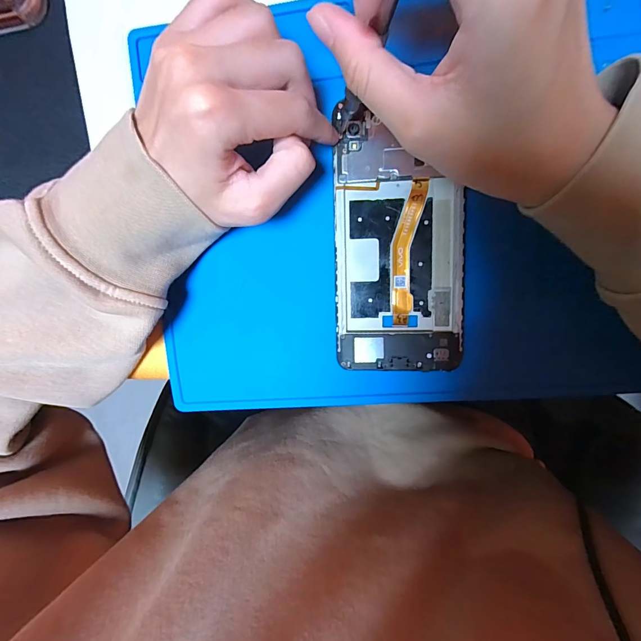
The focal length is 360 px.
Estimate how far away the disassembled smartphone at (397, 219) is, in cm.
20.1
